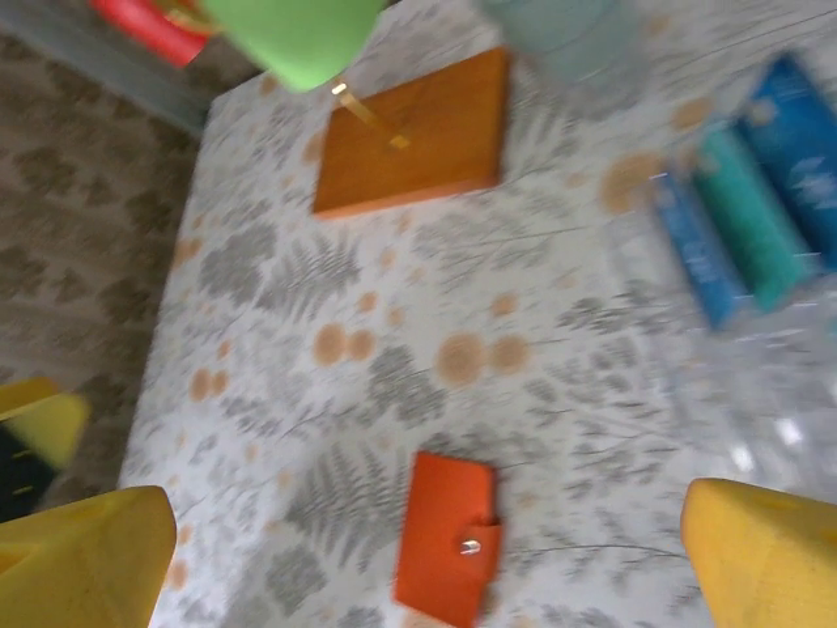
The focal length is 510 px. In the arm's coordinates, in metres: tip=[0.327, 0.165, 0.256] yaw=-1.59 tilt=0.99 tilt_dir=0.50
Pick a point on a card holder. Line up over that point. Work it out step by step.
Card holder: at (445, 537)
Where the gripper would land: (696, 504)
Gap right in the image: about -0.154 m
Gap up in the image: about -0.016 m
Image right, in the arm's axes = (cos(yaw), sin(yaw)) = (cos(-1.59), sin(-1.59)) = (-0.019, -1.000)
Image up, in the arm's axes = (-sin(yaw), cos(yaw)) = (1.000, -0.019)
Move = gap right * image right + gap up * image up = -0.154 * (-0.019, -1.000) + (-0.016) * (1.000, -0.019) = (-0.013, 0.154) m
Target = tip + move = (0.327, 0.165) + (-0.013, 0.154) = (0.314, 0.319) m
Distance to move = sqrt((-0.013)^2 + 0.154^2) = 0.155 m
Lined up already (within 0.02 m)? 0.155 >= 0.02, so no
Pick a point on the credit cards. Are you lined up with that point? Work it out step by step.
Credit cards: at (752, 216)
Where the gripper would land: (696, 504)
Gap right in the image: about 0.060 m
Gap up in the image: about 0.113 m
Image right, in the arm's axes = (cos(yaw), sin(yaw)) = (cos(-1.59), sin(-1.59)) = (-0.019, -1.000)
Image up, in the arm's axes = (-sin(yaw), cos(yaw)) = (1.000, -0.019)
Move = gap right * image right + gap up * image up = 0.060 * (-0.019, -1.000) + 0.113 * (1.000, -0.019) = (0.112, -0.062) m
Target = tip + move = (0.327, 0.165) + (0.112, -0.062) = (0.439, 0.103) m
Distance to move = sqrt(0.112^2 + (-0.062)^2) = 0.128 m
Lined up (within 0.02 m)? 0.128 >= 0.02, so no
